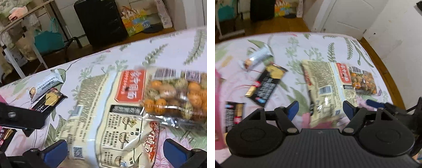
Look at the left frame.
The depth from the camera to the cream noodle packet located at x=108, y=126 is 18.1 cm.
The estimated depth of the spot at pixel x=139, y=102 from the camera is 19.5 cm.
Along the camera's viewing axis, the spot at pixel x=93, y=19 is 143.8 cm out.
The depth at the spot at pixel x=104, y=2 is 132.9 cm.
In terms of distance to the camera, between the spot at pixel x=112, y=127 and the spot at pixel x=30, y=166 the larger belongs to the spot at pixel x=112, y=127.
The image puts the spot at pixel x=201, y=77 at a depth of 17.6 cm.
